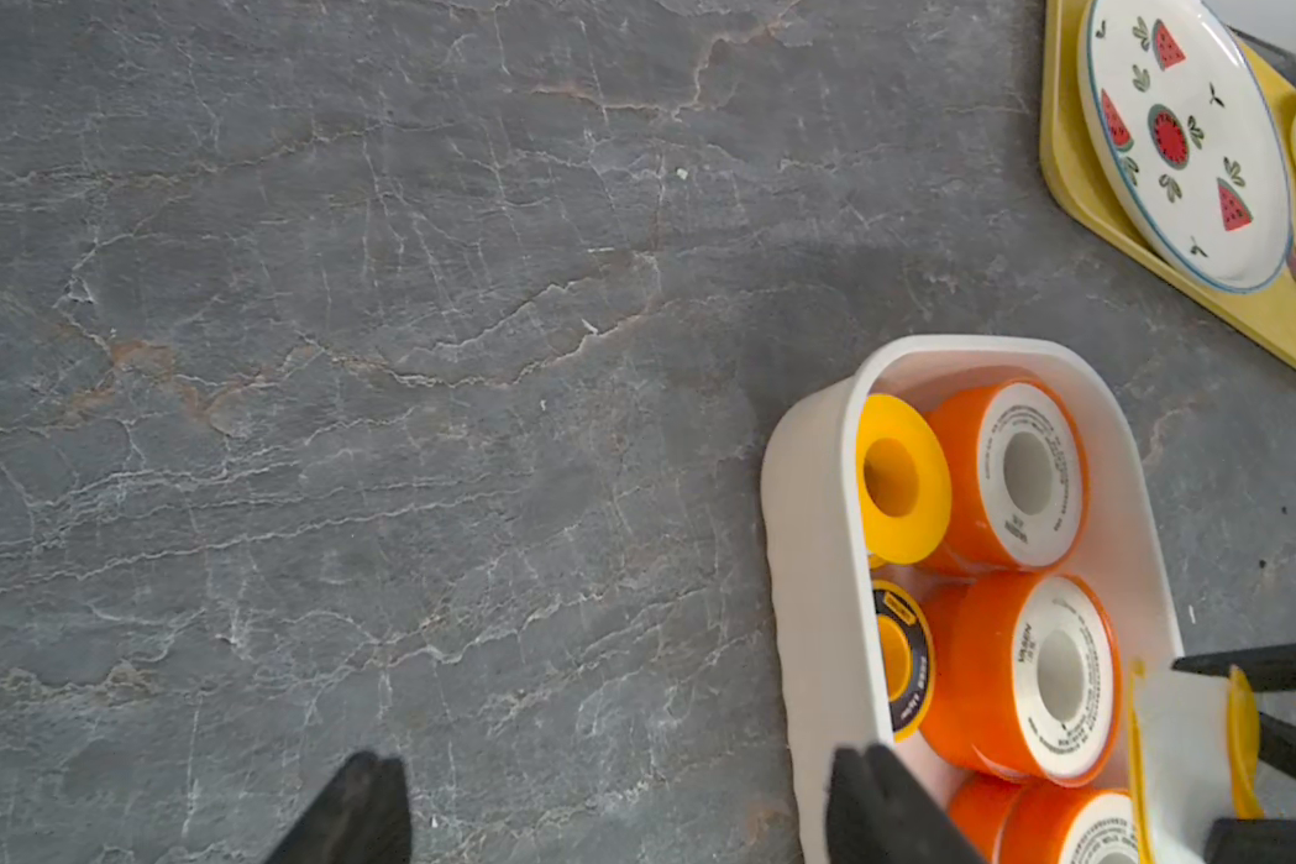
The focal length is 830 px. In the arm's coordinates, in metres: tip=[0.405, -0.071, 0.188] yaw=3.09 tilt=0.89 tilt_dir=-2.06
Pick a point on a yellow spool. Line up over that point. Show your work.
Yellow spool: pixel (900, 456)
Spot straight below the gripper: (333, 671)
Offset right in the image ≈ 0.195 m
Offset up in the image ≈ 0.068 m
Image right, in the arm's axes = (cos(yaw), sin(yaw)) = (cos(3.09), sin(3.09)) = (-0.999, 0.052)
Image up, in the arm's axes = (-sin(yaw), cos(yaw)) = (-0.052, -0.999)
Move = offset right · image right + offset up · image up = 0.195 · (-0.999, 0.052) + 0.068 · (-0.052, -0.999) = (-0.198, -0.058) m
Goal = tip + move = (0.405, -0.071) + (-0.198, -0.058) = (0.207, -0.129) m
Length of the move = √((-0.198)² + (-0.058)²) = 0.206 m
Lined up before moving (within 0.02 m)? 0.206 ≥ 0.02, so no
